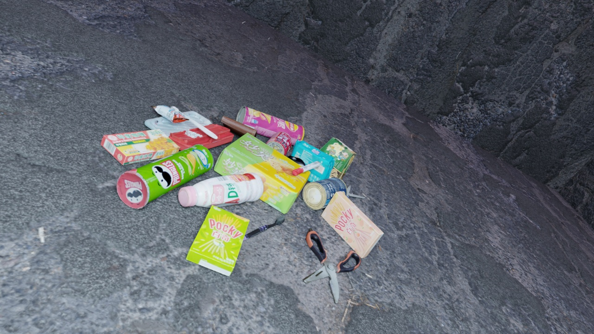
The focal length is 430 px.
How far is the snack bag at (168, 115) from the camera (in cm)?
108.3
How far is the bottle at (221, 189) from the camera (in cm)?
92.0
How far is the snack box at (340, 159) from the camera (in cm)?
129.9
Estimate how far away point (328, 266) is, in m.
0.94
